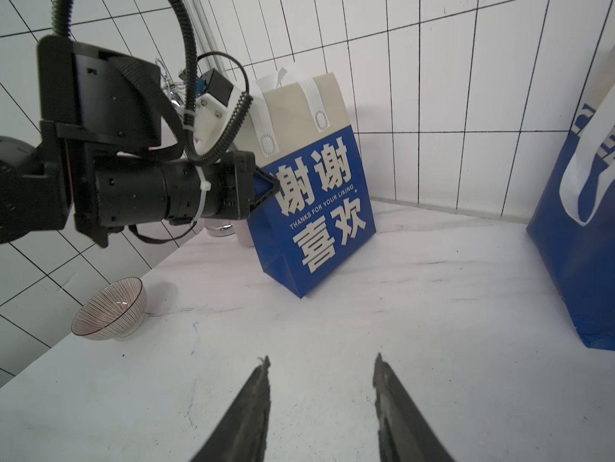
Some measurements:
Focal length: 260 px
Can you measure the surface at (380, 29) to the surface at (108, 292)? Answer in a sentence.

The surface at (380, 29) and the surface at (108, 292) are 65.8 centimeters apart.

Am I right that the surface at (285, 228) is closer to the camera than the surface at (108, 292), or not? Reply YES or NO.

YES

Which lies at the greater depth: the surface at (113, 38) or the surface at (380, 331)? Answer in a sentence.

Of the surface at (113, 38) and the surface at (380, 331), the one farther from the camera is the surface at (113, 38).

Depth check: which is nearer the camera, the surface at (380, 29) or the surface at (15, 345)? Answer in a sentence.

Between the surface at (15, 345) and the surface at (380, 29), the nearer to the camera turns out to be the surface at (380, 29).

How far from the camera would you say the surface at (366, 249) is? Answer in a sentence.

The range from the camera to the surface at (366, 249) is 48.0 centimeters.

Estimate the real-world distance between the surface at (15, 345) and the surface at (285, 228). Answer in a sentence.

As the crow flies, the surface at (15, 345) to the surface at (285, 228) is 57.2 centimeters.

